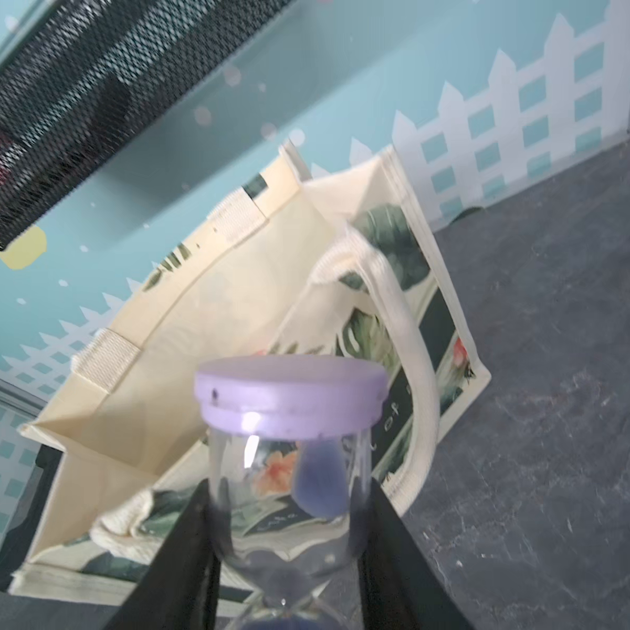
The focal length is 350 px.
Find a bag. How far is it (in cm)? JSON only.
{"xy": [297, 234], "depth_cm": 31.4}
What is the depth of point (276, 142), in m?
0.46
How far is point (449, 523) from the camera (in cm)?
30.5
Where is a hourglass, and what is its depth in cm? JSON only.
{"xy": [291, 412], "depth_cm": 7.0}
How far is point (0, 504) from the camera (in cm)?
72.4
